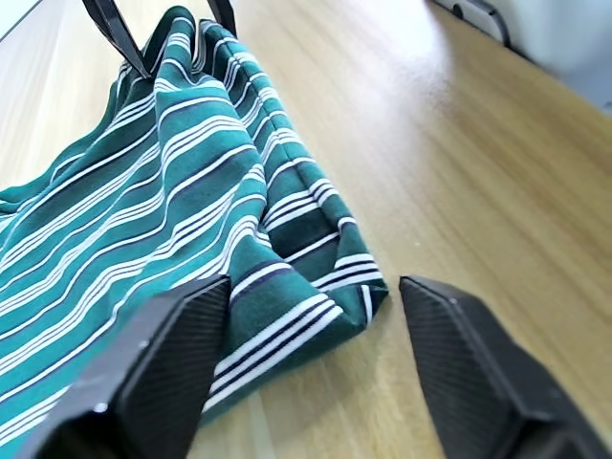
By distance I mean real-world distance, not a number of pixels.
| the spot at [488, 168] distance from the spot at [102, 342] | 17.7 cm |
| the spot at [145, 220] distance from the spot at [76, 374] | 7.4 cm |
| the spot at [297, 307] distance from the spot at [268, 379] | 2.9 cm |
